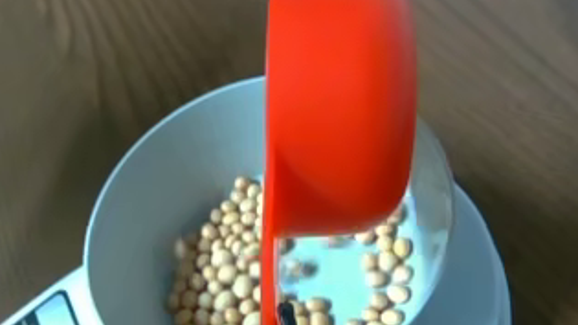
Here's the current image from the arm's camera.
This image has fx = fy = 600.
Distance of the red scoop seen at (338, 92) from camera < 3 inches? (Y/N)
N
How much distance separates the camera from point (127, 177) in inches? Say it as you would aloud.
Eight inches
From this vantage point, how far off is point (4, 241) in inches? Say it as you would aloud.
Thirteen inches
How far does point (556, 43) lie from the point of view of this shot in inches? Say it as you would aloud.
Thirteen inches
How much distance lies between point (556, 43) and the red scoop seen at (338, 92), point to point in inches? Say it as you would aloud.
Ten inches
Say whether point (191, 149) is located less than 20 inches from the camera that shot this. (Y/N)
Y
